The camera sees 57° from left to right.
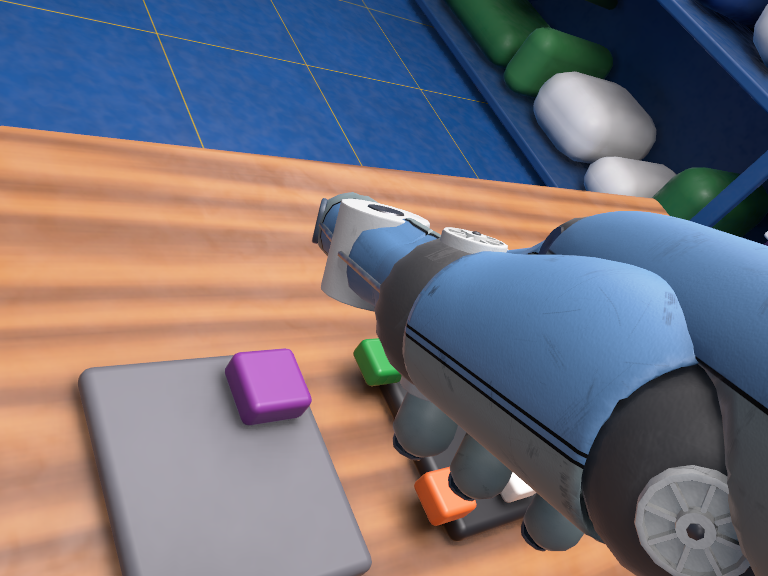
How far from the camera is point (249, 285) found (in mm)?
612

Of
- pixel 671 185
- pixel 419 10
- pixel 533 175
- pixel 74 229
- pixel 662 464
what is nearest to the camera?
pixel 662 464

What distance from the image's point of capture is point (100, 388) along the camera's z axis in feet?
1.506

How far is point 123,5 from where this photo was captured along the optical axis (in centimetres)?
220.4

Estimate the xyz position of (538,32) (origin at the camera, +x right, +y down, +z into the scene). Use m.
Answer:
(0.643, -1.063, 2.943)

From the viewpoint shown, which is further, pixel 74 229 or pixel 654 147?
pixel 654 147

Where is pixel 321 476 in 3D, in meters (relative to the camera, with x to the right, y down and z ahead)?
(-0.044, 0.133, 0.501)

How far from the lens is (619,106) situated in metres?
2.868

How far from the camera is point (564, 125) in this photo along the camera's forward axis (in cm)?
282.8

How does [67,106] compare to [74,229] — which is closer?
[74,229]

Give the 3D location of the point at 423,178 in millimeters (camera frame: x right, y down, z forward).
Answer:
(49, -135, 875)

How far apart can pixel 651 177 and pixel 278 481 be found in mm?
2613

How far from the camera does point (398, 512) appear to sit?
539 mm

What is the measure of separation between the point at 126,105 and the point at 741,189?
6.034 ft

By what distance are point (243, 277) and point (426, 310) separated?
47.8 centimetres

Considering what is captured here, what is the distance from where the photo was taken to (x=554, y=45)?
2.929 m

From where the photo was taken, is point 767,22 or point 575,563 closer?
point 575,563

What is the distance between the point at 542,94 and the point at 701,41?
0.734 m

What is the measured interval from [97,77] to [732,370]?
2.082m

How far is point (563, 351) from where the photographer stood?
12.4 cm

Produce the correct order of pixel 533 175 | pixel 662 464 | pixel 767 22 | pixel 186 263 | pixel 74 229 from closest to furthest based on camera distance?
pixel 662 464 < pixel 74 229 < pixel 186 263 < pixel 767 22 < pixel 533 175

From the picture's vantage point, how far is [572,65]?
304.8 centimetres

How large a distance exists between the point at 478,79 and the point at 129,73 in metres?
1.565
